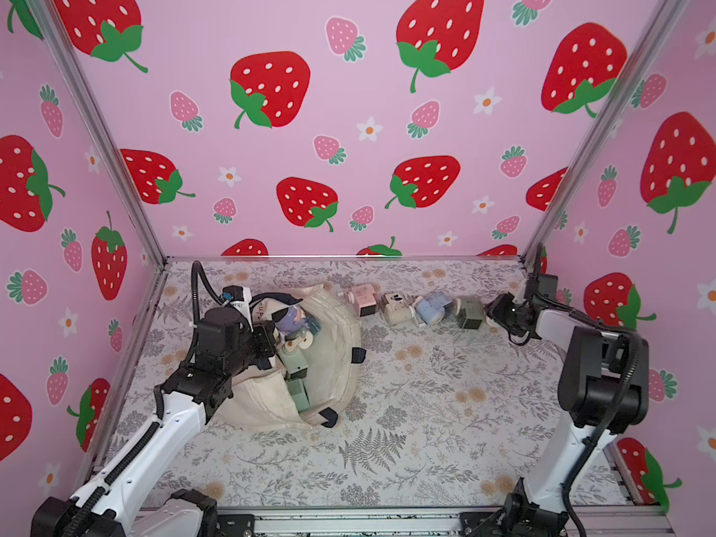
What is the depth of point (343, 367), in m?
0.93
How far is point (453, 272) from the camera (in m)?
1.21
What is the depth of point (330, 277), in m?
1.20
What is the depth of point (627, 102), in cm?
86.8
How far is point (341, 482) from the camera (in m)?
0.82
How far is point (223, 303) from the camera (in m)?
0.70
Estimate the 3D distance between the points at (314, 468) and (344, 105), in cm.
83.1
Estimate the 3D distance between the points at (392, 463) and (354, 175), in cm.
72.7
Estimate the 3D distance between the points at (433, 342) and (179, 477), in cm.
69.1
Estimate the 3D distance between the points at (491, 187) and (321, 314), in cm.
60.6
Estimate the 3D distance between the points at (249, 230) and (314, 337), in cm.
41.4
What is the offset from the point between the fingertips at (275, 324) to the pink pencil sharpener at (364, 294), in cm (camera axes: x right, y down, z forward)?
21.6, -6.5, 25.5
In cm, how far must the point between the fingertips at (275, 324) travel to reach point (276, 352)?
10.7
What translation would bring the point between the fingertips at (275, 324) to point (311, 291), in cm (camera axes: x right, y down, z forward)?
7.5, -7.2, 5.5
